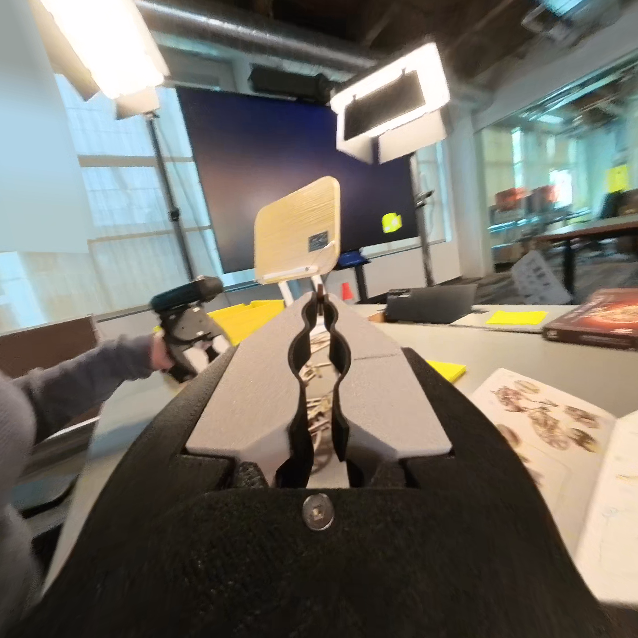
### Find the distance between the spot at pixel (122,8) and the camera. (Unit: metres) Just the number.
0.76

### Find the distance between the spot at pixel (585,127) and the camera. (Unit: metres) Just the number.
4.86

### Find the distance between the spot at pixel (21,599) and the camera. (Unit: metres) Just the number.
0.21

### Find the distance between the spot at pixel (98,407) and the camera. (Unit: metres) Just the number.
2.19

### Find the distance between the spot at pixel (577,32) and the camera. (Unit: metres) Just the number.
3.17

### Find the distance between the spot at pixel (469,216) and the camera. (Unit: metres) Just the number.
4.94

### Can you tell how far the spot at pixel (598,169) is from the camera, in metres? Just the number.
4.80

